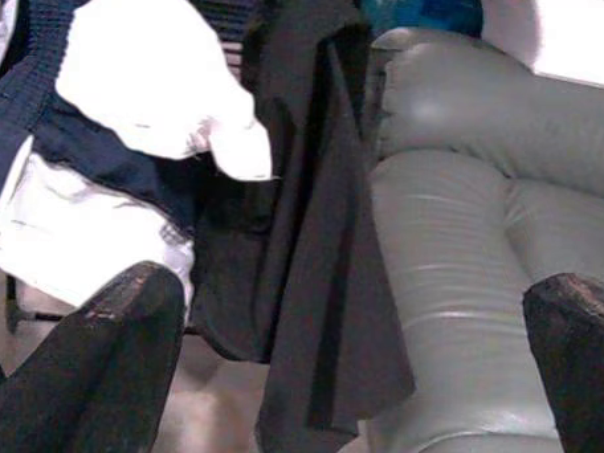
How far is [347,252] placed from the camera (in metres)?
0.327

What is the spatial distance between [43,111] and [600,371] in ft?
1.134

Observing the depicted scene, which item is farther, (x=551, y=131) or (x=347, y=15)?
(x=551, y=131)

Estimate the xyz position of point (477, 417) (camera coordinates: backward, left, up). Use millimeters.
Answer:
(-468, -158, -172)

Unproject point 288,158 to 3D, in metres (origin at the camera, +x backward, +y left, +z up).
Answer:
(-0.333, 0.008, 0.042)

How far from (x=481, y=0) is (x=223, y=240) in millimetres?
870

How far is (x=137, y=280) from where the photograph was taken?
89 mm

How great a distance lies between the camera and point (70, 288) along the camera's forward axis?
0.383 metres

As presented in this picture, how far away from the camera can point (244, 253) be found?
0.415m

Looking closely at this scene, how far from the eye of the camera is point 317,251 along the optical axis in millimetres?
341

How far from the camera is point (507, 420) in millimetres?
465

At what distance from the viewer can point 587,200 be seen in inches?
33.98

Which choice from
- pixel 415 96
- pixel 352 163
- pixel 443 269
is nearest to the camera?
pixel 352 163

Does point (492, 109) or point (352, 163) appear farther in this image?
point (492, 109)

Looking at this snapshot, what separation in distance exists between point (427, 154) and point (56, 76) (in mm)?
616

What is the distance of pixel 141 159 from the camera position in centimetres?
35.3

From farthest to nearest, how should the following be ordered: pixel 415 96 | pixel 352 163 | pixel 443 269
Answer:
pixel 415 96 > pixel 443 269 > pixel 352 163

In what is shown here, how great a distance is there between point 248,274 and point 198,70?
0.169 m

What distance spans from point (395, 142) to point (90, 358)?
0.831 meters

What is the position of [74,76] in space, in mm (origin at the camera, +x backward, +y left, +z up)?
(-334, 138, 91)

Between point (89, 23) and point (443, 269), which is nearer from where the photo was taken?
point (89, 23)

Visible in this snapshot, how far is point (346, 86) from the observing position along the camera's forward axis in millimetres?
336

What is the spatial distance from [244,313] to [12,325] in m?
0.725
